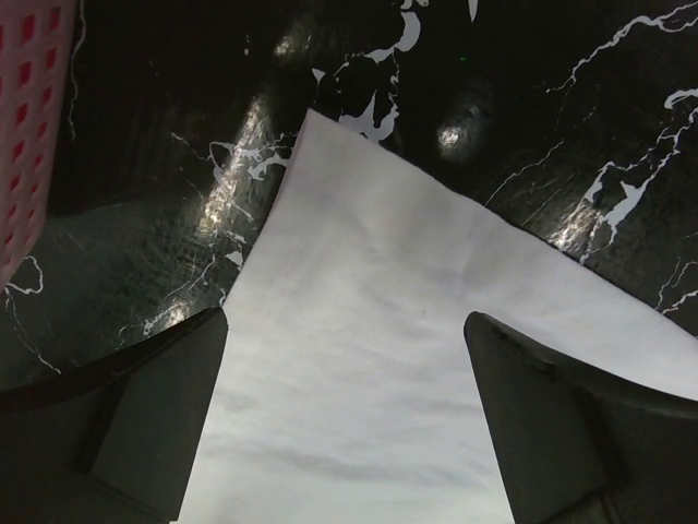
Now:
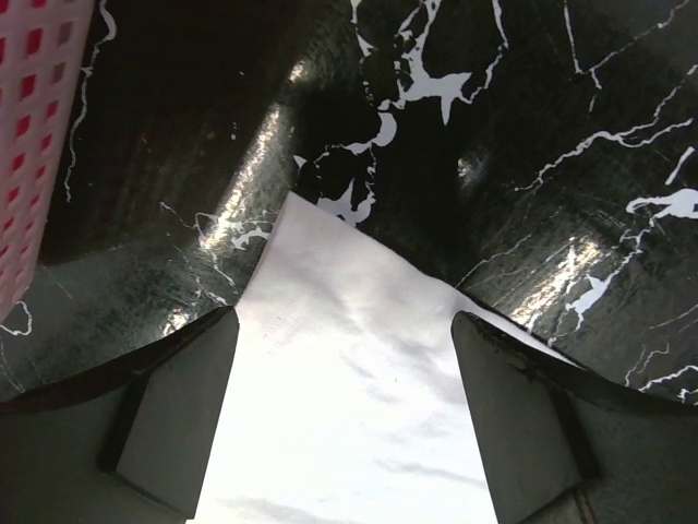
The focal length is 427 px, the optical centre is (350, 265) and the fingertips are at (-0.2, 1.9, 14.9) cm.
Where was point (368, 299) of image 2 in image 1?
[394, 224]
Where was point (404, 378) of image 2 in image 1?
[432, 308]
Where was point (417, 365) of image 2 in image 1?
[446, 293]
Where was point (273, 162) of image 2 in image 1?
[290, 77]
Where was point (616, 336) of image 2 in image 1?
[651, 249]
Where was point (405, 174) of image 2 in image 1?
[430, 81]
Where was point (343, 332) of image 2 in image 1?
[368, 263]
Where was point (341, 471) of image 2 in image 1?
[369, 414]
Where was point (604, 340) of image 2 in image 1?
[638, 253]
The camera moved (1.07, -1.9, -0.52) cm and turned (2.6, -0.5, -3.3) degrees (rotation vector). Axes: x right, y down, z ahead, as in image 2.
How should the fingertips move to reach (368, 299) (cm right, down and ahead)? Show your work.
Same point in image 1: (394, 224)
Lens distortion: small
With the camera's turn undone = (394, 224) rotated by (-2.6, 0.5, 3.3) degrees = (399, 246)
Disparity in y = 246 - 299 = -53 px
Pixels from centre = 246 - 265 = -19 px
Depth = (focal length * move down - pixels from centre * move ahead) / disparity = (427 * (-1.9) - (-19) * (-0.52)) / (-53) = (-811.3 - 9.88) / (-53) = -821.18 / (-53) = 15.5 cm
Right of the camera = (x - centre x) * depth / focal length = (368 - 350) * 15.5 / 427 = 0.7 cm
Down from the camera = (y - centre y) * depth / focal length = (299 - 265) * 15.5 / 427 = 1.2 cm
From the fingertips = (right, down, depth) - fingertips = (0.7, 1.2, 15.5) - (-0.2, 1.9, 14.9) = (0.9, -0.7, 0.6) cm
Between the fingers? maybe
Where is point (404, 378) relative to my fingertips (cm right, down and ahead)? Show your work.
Same point in image 1: (432, 308)
Lens distortion: small
With the camera's turn undone = (432, 308) rotated by (-2.6, 0.5, 3.3) degrees = (433, 333)
Disparity in y = 333 - 378 = -45 px
Pixels from centre = 333 - 265 = 68 px
Depth = (focal length * move down - pixels from centre * move ahead) / disparity = (427 * (-1.9) - 68 * (-0.52)) / (-45) = (-811.3 - (-35.36)) / (-45) = -775.94 / (-45) = 17.2 cm
Right of the camera = (x - centre x) * depth / focal length = (404 - 350) * 17.2 / 427 = 2.2 cm
Down from the camera = (y - centre y) * depth / focal length = (378 - 265) * 17.2 / 427 = 4.6 cm
From the fingertips = (right, down, depth) - fingertips = (2.2, 4.6, 17.2) - (-0.2, 1.9, 14.9) = (2.4, 2.7, 2.3) cm
Between the fingers? no
